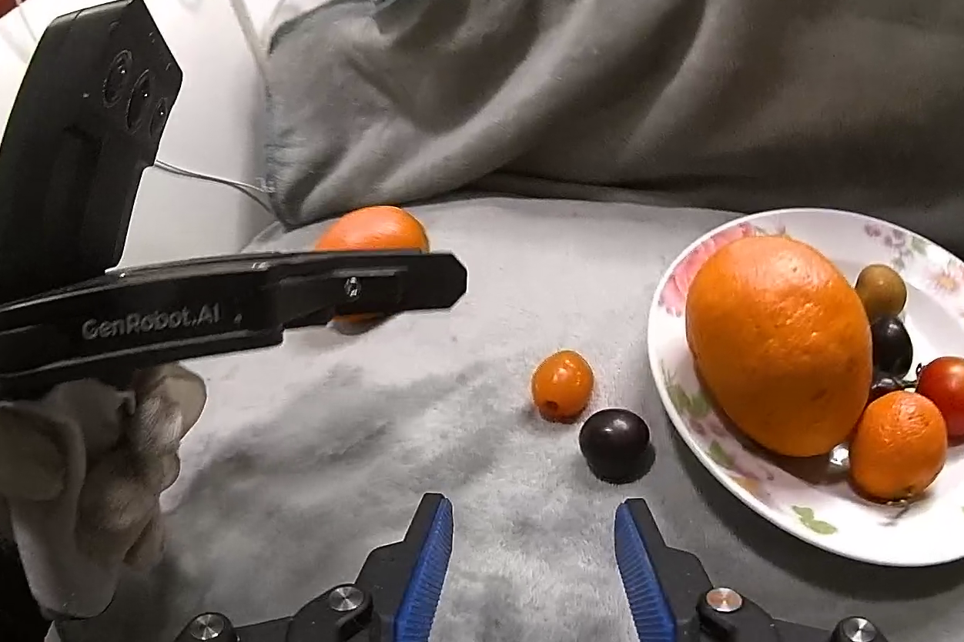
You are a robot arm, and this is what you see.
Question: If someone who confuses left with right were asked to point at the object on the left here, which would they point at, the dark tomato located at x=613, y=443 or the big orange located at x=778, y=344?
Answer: the big orange

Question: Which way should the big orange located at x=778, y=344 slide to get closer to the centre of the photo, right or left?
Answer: left

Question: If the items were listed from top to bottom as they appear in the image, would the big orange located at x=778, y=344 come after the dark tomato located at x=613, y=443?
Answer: no

